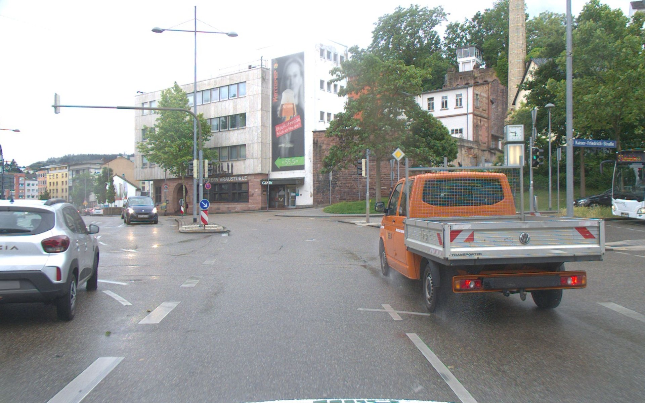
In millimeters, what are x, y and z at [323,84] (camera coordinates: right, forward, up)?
(-424, 56718, 11308)

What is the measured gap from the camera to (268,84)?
5926cm

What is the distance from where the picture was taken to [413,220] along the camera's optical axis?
8274mm

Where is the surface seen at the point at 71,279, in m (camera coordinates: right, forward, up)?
(-3.15, 6.67, -0.95)

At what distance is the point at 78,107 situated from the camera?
2575 cm

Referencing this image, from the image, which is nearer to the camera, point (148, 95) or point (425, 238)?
point (425, 238)

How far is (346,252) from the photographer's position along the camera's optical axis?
15253 mm

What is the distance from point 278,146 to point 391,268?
49861 millimetres

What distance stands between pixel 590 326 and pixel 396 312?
2550 mm

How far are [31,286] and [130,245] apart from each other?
496 inches

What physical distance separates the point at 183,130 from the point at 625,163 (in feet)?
148

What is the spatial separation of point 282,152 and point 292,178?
13.2ft

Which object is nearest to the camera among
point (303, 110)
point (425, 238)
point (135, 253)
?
point (425, 238)

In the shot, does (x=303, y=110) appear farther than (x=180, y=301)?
Yes

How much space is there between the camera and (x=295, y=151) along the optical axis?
187 feet

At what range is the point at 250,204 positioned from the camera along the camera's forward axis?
59.6m

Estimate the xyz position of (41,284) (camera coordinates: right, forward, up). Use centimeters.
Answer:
(-327, 619, -94)

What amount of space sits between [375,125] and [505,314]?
116 ft

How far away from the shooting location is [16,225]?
6152 mm

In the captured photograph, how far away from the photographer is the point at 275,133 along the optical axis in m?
58.7

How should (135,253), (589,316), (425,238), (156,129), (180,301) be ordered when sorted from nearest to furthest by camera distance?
(589,316), (425,238), (180,301), (135,253), (156,129)

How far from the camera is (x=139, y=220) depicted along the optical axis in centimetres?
3139

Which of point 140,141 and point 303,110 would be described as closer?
point 303,110
